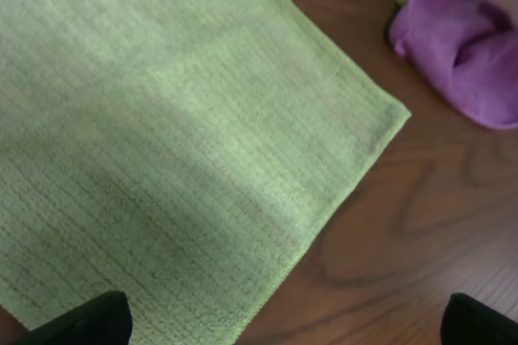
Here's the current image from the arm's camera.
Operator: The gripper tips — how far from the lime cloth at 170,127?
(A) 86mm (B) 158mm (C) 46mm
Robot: (B)
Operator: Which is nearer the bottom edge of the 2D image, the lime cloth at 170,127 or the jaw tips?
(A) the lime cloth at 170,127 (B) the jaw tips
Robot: (B)
